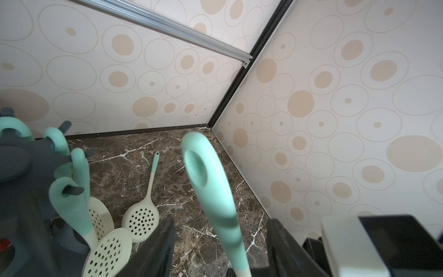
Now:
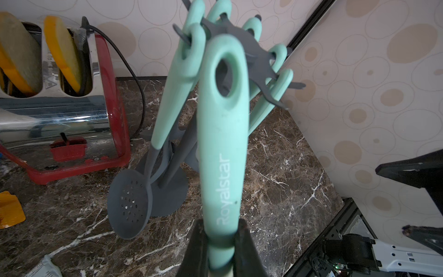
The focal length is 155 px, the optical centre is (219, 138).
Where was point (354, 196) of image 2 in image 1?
[294, 234]
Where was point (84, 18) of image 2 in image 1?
out of view
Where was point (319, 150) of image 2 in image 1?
[260, 191]
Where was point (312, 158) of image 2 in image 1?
[252, 201]
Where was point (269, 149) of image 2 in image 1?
hidden
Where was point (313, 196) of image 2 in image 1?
[253, 243]
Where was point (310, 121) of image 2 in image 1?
[249, 165]
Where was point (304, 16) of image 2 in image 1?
[229, 80]
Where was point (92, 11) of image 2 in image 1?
out of view
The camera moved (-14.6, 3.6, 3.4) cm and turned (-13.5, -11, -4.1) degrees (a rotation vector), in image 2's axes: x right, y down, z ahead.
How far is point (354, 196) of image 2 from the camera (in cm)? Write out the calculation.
In image 1: (294, 234)
Lens distortion: small, but non-square pixels can throw off triangulation
Depth ≈ 71.7 cm
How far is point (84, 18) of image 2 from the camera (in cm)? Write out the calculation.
In image 1: out of view, so can't triangulate
Depth ≈ 30.2 cm
